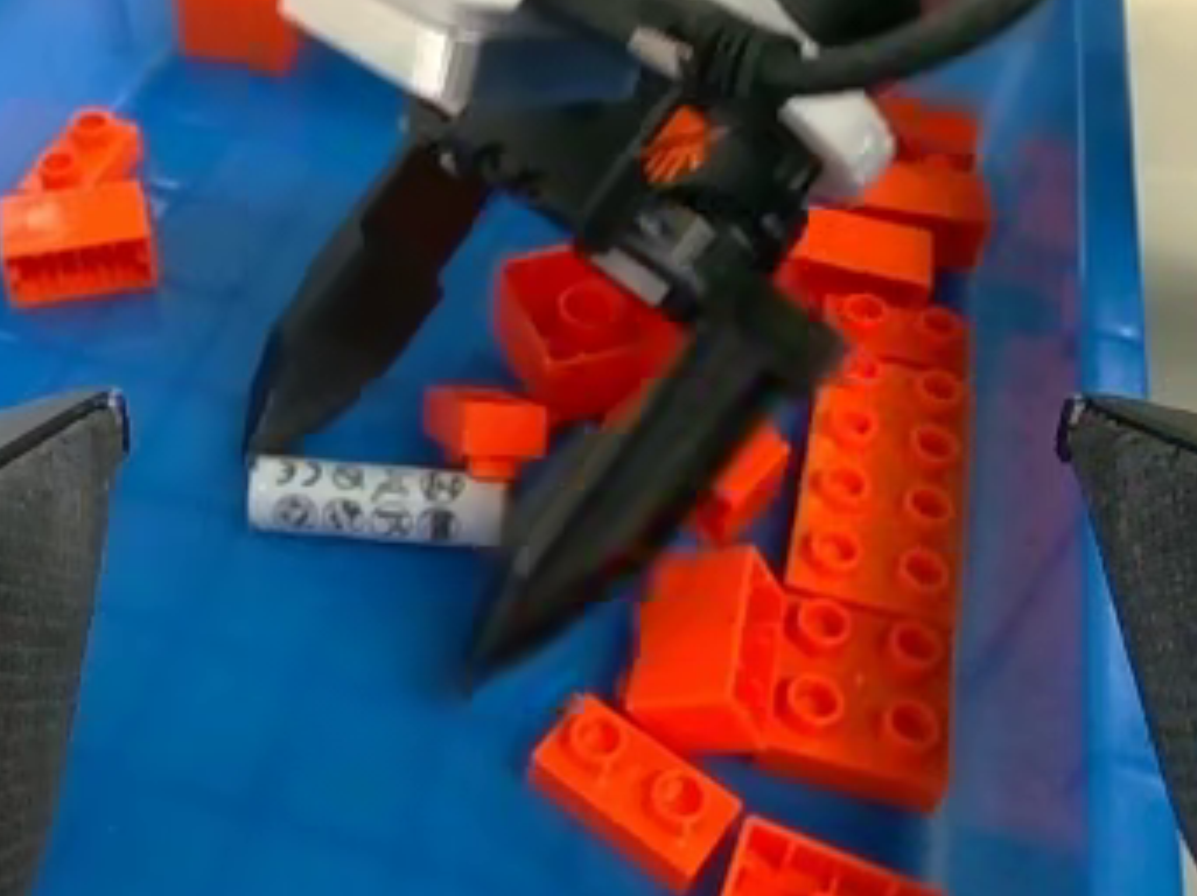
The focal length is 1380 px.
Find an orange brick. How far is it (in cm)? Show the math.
Location: (600, 768)
Endpoints: (553, 732), (713, 851)
Apparent span = √((713 − 553)² + (851 − 732)²) = 199 px
Actual span ≈ 3.0 cm
Depth = focal length × actual span / apparent span = 1380 × 3.0 / 199 = 20.8 cm
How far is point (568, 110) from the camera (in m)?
0.210
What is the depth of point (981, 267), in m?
0.296
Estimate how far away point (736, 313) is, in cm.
20.9
